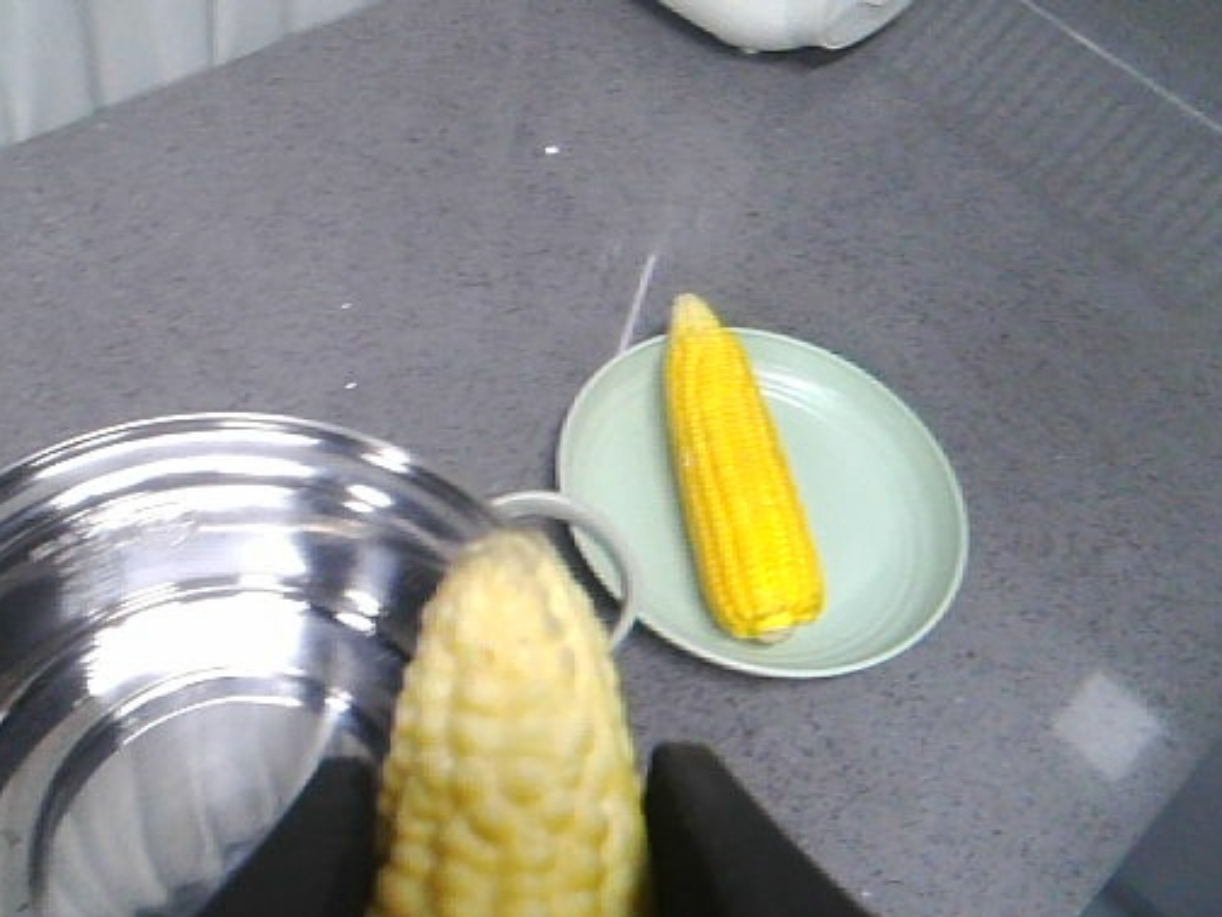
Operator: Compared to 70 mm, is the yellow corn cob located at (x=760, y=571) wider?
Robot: nope
